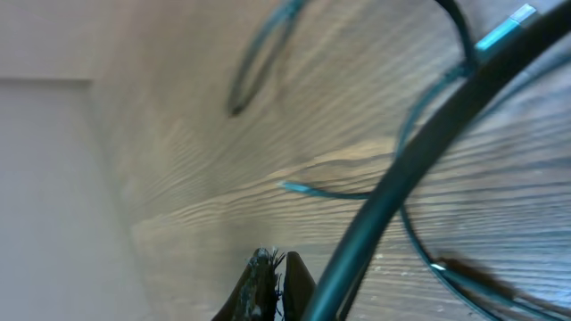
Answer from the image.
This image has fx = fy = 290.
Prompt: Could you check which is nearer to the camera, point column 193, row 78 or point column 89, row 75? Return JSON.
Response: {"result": "point column 193, row 78"}

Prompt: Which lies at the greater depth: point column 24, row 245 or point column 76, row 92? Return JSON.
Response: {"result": "point column 76, row 92"}

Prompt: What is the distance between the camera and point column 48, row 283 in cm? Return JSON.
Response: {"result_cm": 62.8}

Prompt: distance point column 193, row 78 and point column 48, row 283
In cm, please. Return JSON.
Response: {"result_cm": 61.0}

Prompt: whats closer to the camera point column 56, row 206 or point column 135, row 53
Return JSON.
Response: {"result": "point column 135, row 53"}

